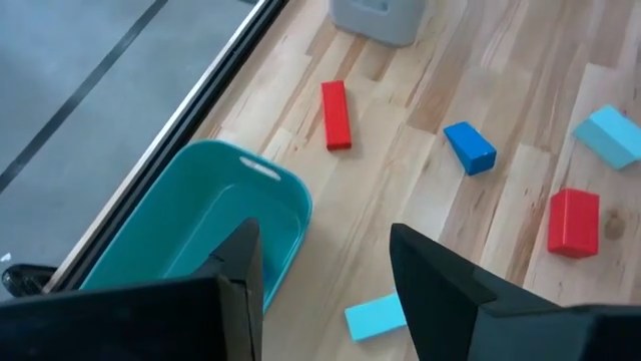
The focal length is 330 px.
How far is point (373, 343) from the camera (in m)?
0.310
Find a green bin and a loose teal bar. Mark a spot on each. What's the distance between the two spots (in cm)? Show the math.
Green bin: pixel (190, 226), depth: about 35.8 cm
Loose teal bar: pixel (376, 318), depth: about 30.4 cm
Gap in the image plane: about 21.2 cm
Depth gap = 35.8 - 30.4 = 5.4 cm
Distance = sqrt(gap in the image plane^2 + depth gap^2) = sqrt(21.2^2 + 5.4^2) = 21.9 cm
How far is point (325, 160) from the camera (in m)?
0.386
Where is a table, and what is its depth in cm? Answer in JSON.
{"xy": [481, 81], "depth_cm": 40.8}
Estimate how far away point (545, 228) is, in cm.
33.5
